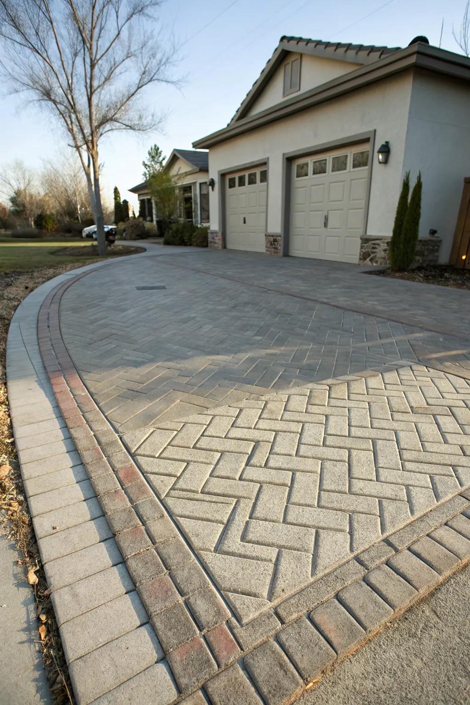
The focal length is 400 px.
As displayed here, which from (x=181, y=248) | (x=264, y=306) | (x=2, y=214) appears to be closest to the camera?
(x=264, y=306)

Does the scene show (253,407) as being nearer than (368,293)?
Yes

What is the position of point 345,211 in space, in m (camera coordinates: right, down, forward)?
(3.00, -3.82, 10.91)

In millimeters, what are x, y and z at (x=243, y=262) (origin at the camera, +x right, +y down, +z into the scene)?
(240, -2693, 11984)

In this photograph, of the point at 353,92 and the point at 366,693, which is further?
the point at 353,92

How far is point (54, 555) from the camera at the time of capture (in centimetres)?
183

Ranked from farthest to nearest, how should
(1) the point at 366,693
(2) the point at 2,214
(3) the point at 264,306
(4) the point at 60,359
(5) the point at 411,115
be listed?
(2) the point at 2,214
(5) the point at 411,115
(3) the point at 264,306
(4) the point at 60,359
(1) the point at 366,693

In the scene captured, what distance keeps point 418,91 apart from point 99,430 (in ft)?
32.7

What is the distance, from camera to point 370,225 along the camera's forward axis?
10.2 metres

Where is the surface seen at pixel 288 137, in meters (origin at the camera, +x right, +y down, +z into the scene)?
(1.66, -6.61, 12.36)

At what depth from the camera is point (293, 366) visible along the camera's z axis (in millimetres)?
3955

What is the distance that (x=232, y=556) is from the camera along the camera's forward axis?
1815 millimetres

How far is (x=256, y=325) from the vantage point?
5.34 metres

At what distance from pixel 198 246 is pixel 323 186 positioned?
25.3ft

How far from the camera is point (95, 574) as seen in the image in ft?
5.69

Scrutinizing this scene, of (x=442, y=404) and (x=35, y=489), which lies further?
(x=442, y=404)

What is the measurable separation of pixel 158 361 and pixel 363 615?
3.04 metres

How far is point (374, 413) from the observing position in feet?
10.00

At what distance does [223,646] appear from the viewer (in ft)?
4.70

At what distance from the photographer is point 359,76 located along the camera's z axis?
9.33 metres

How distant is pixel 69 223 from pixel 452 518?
1335 inches

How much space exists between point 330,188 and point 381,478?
10.6 metres

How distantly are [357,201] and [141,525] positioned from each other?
1049 centimetres
